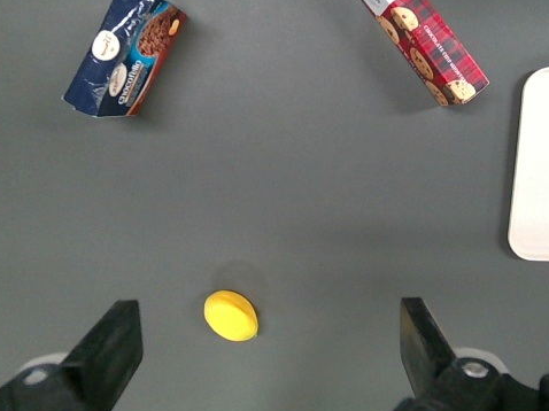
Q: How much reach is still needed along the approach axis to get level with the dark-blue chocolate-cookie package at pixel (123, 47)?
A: 33.9 centimetres
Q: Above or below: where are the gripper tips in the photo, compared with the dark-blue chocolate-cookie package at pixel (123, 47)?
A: Below
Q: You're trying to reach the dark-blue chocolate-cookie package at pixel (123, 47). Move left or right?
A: Left
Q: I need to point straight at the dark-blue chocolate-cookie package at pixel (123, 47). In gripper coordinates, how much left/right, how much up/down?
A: 17.5 centimetres to the left, 11.6 centimetres up
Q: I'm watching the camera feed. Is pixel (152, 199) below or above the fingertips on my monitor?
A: Above
